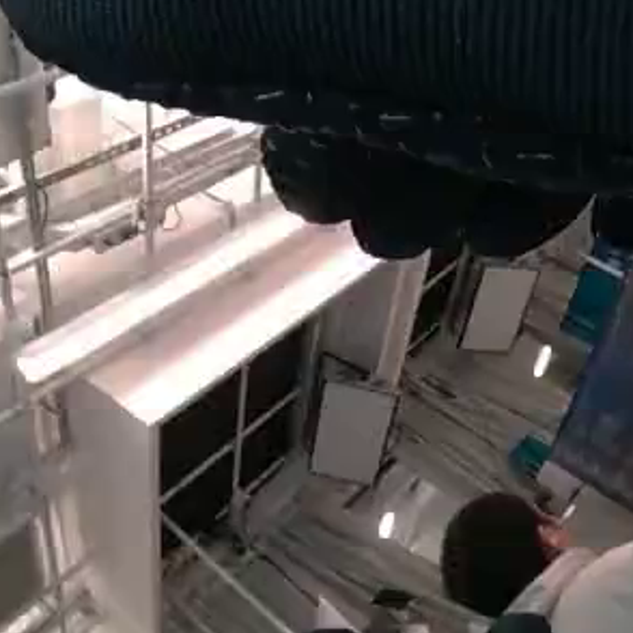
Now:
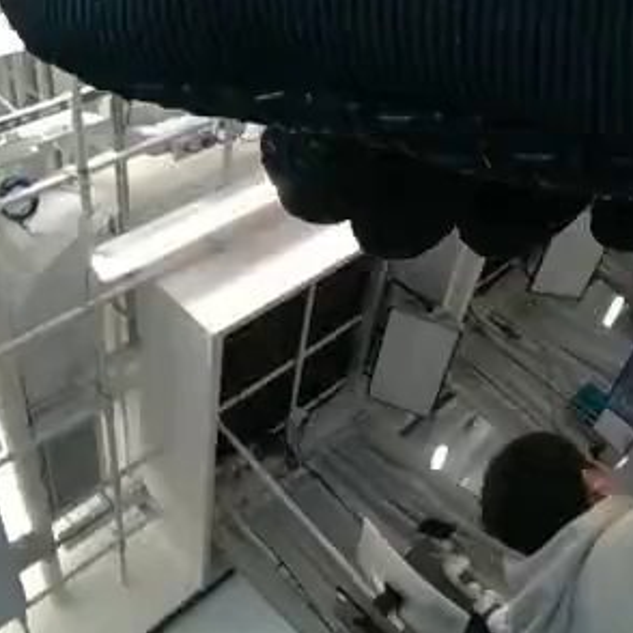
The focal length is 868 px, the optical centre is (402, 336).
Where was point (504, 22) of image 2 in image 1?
on the gripper
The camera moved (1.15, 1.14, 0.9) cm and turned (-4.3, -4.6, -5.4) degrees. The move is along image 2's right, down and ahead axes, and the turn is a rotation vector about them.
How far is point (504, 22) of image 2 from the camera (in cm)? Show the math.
Match in image 1: it moves with the camera, so can't triangulate
Depth by eye ~ 6.4 cm
